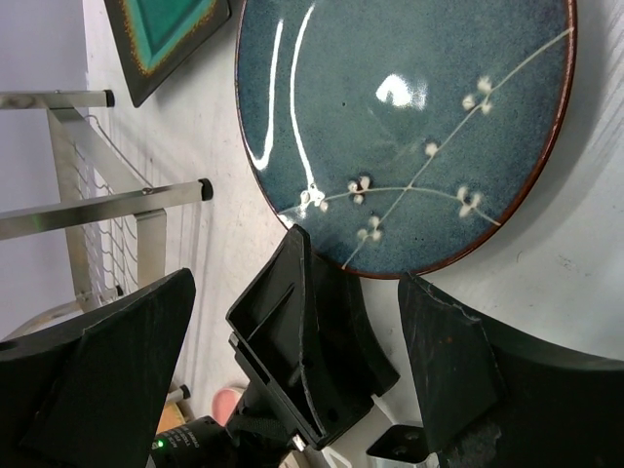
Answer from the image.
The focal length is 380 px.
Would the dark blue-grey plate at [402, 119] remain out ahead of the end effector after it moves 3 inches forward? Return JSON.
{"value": true}
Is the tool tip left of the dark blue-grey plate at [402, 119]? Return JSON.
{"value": true}
